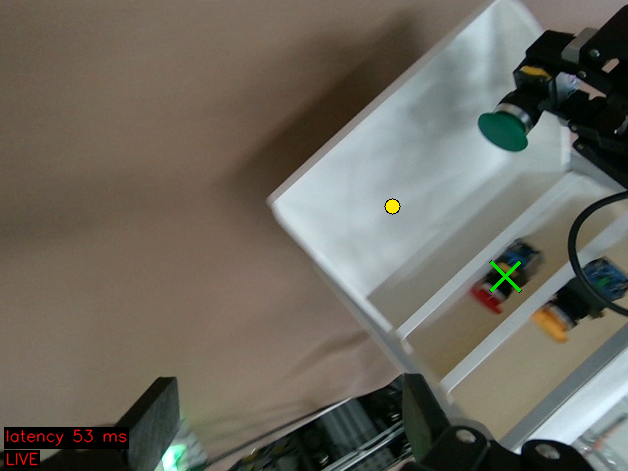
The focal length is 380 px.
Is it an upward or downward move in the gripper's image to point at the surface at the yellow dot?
up

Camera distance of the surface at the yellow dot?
39.6 centimeters

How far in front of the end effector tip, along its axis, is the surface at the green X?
22.5 centimeters

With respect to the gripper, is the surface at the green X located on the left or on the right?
right

